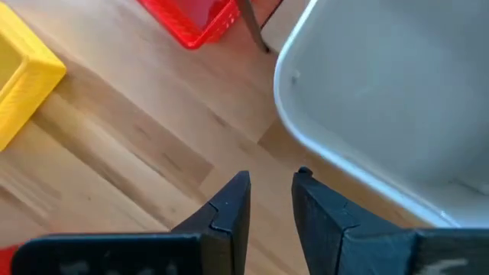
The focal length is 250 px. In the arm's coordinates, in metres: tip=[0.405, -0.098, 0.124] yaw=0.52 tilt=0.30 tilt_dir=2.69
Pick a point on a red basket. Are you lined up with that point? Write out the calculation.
Red basket: at (191, 37)
Going straight down, the gripper lands at: (282, 142)
Error right in the image ≈ -0.067 m
Error up in the image ≈ 0.084 m
Image right, in the arm's axes = (cos(yaw), sin(yaw)) = (cos(0.52), sin(0.52)) = (0.868, 0.497)
Image up, in the arm's axes = (-sin(yaw), cos(yaw)) = (-0.497, 0.868)
Move = error right · image right + error up · image up = -0.067 · (0.868, 0.497) + 0.084 · (-0.497, 0.868) = (-0.100, 0.040) m
Target = tip + move = (0.405, -0.098) + (-0.100, 0.040) = (0.305, -0.058) m
Length of the move = √((-0.100)² + 0.040²) = 0.108 m
Lined up (within 0.02 m)? 0.108 ≥ 0.02, so no
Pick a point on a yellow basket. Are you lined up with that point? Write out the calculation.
Yellow basket: at (33, 69)
Going straight down, the gripper lands at: (282, 142)
Error right in the image ≈ -0.215 m
Error up in the image ≈ 0.065 m
Image right, in the arm's axes = (cos(yaw), sin(yaw)) = (cos(0.52), sin(0.52)) = (0.868, 0.497)
Image up, in the arm's axes = (-sin(yaw), cos(yaw)) = (-0.497, 0.868)
Move = error right · image right + error up · image up = -0.215 · (0.868, 0.497) + 0.065 · (-0.497, 0.868) = (-0.219, -0.050) m
Target = tip + move = (0.405, -0.098) + (-0.219, -0.050) = (0.186, -0.148) m
Length of the move = √((-0.219)² + (-0.050)²) = 0.225 m
Lined up (within 0.02 m)? 0.225 ≥ 0.02, so no
